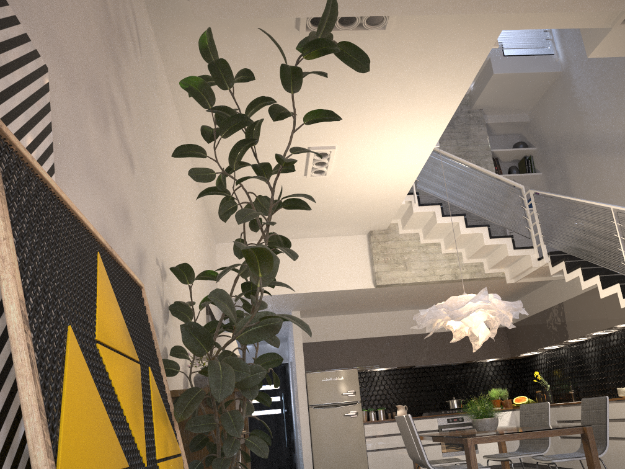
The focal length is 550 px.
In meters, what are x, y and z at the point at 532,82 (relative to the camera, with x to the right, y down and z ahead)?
(3.26, -2.25, 8.26)

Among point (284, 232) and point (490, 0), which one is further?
point (284, 232)

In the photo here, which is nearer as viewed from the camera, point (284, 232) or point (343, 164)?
point (343, 164)

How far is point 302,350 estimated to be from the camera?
876 cm

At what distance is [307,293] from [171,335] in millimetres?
4310

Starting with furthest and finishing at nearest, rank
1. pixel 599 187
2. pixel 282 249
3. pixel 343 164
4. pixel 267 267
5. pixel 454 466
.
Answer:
1. pixel 599 187
2. pixel 343 164
3. pixel 454 466
4. pixel 282 249
5. pixel 267 267

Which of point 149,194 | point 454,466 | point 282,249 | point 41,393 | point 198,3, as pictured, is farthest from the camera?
point 454,466

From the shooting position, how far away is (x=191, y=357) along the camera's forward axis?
426cm

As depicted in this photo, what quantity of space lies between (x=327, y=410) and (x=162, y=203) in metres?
5.72

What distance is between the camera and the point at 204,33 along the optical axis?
3271 millimetres

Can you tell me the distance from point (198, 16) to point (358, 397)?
256 inches

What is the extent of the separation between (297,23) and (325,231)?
4286 millimetres

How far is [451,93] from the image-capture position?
4842mm

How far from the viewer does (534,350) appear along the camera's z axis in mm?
8513

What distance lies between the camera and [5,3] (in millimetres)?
1445

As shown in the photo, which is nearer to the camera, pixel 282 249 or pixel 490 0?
pixel 282 249

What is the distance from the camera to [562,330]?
7647mm

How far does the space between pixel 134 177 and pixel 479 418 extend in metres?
3.77

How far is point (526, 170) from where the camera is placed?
8.93m

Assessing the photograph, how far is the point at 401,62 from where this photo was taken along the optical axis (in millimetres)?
4364

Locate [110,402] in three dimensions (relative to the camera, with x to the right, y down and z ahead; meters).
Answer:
(-0.54, 0.45, 1.45)

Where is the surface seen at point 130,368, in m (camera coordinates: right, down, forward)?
(-0.60, 0.44, 1.79)

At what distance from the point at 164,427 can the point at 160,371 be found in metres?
0.36
